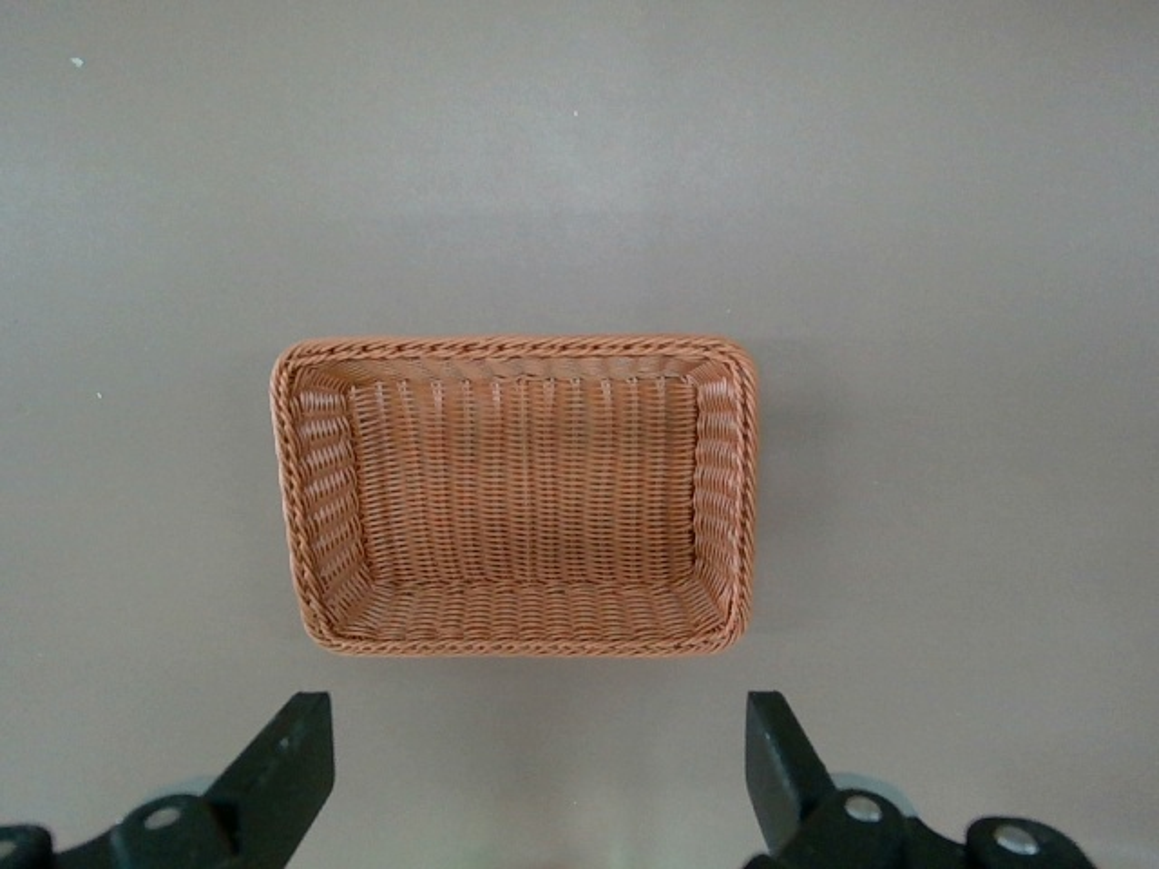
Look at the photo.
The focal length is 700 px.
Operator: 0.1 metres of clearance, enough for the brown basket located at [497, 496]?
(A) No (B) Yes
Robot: (A)
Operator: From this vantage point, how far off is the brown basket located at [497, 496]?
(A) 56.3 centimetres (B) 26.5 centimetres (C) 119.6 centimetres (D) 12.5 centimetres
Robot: (A)
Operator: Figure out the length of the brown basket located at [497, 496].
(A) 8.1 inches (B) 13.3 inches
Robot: (B)
